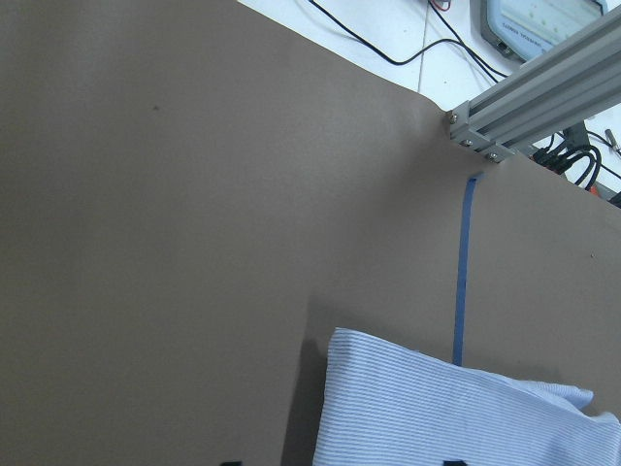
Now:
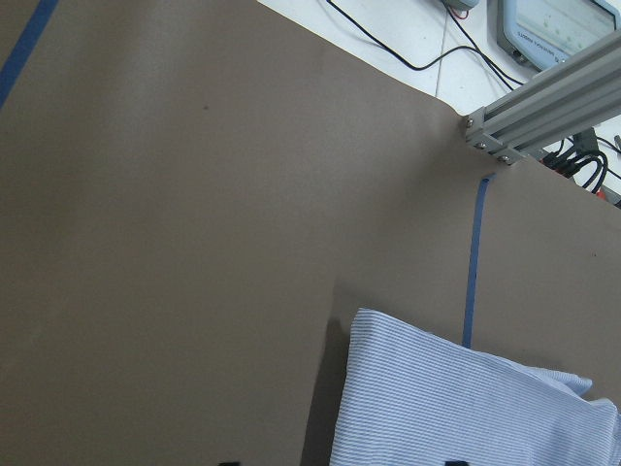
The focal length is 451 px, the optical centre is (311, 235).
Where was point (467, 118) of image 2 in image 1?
[451, 114]
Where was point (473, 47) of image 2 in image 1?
[456, 39]
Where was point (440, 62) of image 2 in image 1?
[421, 56]
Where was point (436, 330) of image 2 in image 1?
[423, 346]
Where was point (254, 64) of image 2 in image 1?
[213, 59]
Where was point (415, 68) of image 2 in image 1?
[395, 62]
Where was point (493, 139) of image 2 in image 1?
[479, 135]
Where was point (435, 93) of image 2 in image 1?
[416, 88]
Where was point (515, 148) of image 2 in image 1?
[503, 144]
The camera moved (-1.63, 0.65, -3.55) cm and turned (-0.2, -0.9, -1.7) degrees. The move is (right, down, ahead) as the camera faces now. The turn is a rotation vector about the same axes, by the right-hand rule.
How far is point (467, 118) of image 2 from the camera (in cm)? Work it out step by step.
Same point in image 1: (451, 114)
Lens distortion: small
With the camera's turn undone = (451, 114) rotated by (0.2, 0.9, 1.7) degrees = (463, 116)
Parallax in x = 463 - 467 = -4 px, too small to triangulate
Estimated depth: about 46.2 cm
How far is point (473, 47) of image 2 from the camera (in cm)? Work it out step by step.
Same point in image 1: (456, 39)
Lens distortion: small
With the camera's turn undone = (456, 39) rotated by (0.2, 0.9, 1.7) degrees = (470, 41)
Parallax in y = 41 - 47 = -6 px, too small to triangulate
Estimated depth: about 67.9 cm
